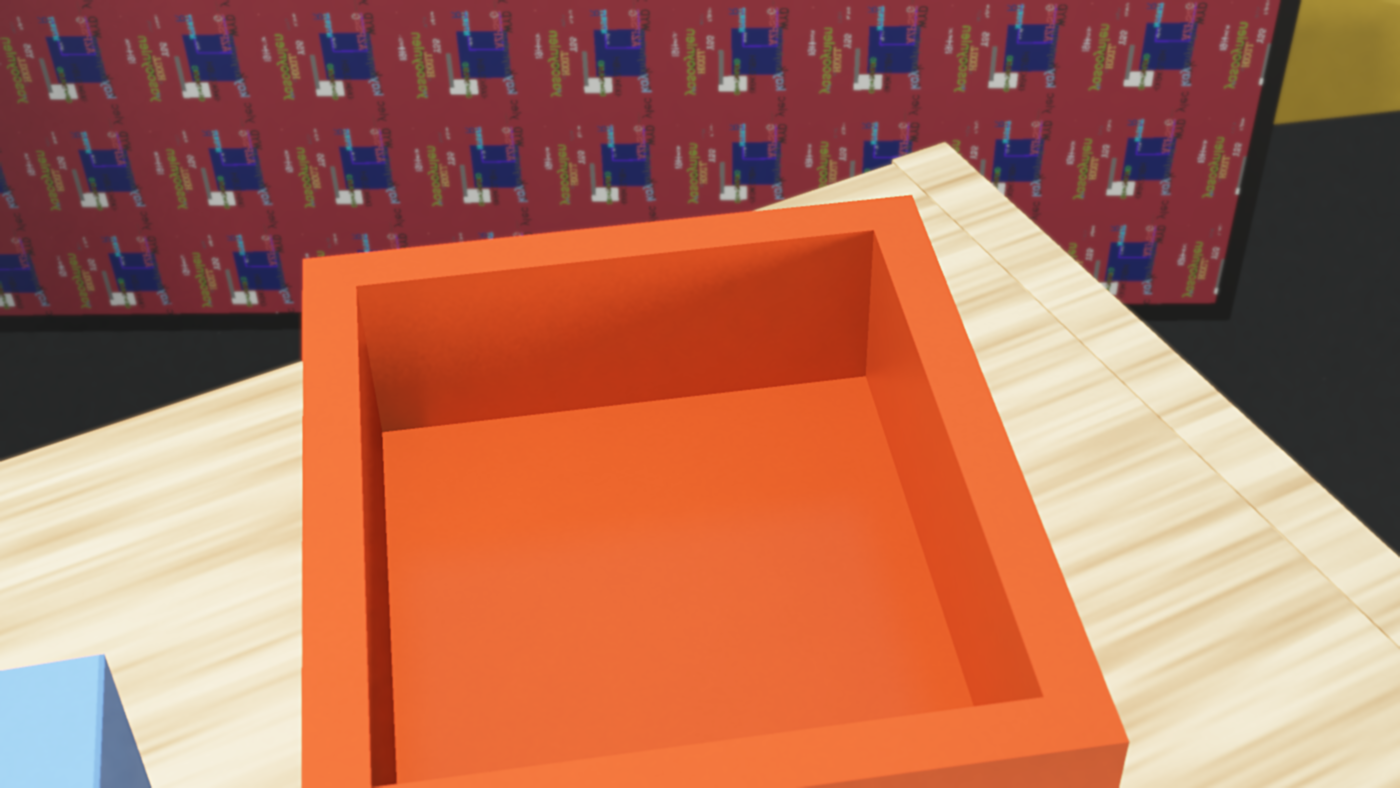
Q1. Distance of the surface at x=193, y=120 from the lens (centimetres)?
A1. 80.9 cm.

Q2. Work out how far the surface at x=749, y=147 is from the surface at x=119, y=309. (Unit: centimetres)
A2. 30.6 cm.

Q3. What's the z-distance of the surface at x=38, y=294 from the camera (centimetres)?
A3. 87.5 cm.

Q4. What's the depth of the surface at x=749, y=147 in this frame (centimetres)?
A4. 81.7 cm.

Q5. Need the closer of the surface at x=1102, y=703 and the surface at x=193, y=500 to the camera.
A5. The surface at x=1102, y=703.

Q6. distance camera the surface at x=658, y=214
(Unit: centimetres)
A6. 84.2 cm.

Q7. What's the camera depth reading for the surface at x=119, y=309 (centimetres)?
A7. 88.0 cm.

